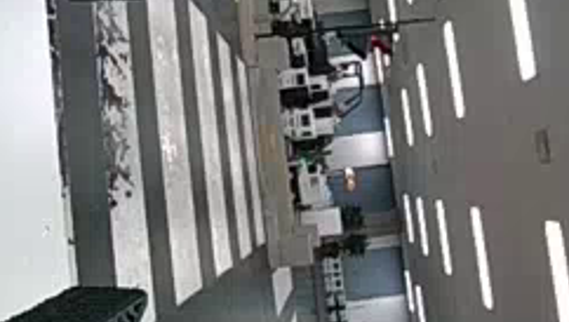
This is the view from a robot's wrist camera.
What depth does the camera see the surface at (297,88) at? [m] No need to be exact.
The image puts the surface at (297,88) at a depth of 9.4 m.
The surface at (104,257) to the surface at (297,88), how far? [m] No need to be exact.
Taking depth into account, the surface at (104,257) and the surface at (297,88) are 7.3 m apart.
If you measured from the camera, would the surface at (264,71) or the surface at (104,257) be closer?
Out of the surface at (264,71) and the surface at (104,257), closest to the camera is the surface at (104,257).
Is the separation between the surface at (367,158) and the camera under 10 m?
nope
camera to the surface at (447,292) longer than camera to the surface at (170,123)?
yep
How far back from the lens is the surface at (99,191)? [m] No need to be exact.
The surface at (99,191) is at a depth of 2.3 m.
